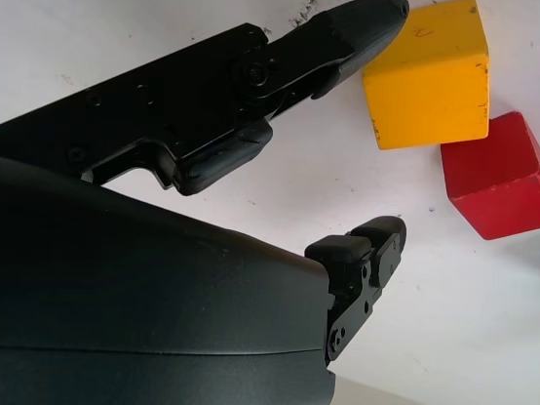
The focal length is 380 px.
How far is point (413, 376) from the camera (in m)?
0.583
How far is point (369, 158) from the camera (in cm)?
25.5
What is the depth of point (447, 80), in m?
0.152
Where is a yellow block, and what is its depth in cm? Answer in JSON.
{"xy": [428, 74], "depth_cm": 15.2}
